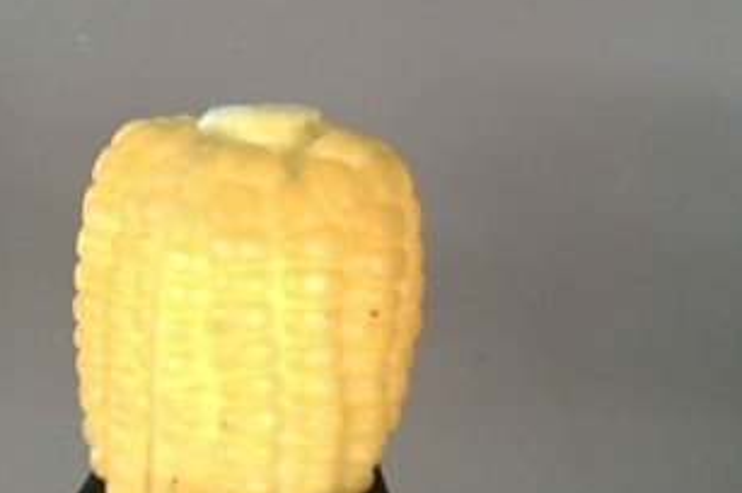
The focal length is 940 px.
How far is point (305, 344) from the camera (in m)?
0.11
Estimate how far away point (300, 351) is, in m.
0.11
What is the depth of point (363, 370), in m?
0.12
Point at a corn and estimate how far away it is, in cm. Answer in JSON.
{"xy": [247, 303], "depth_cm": 11.3}
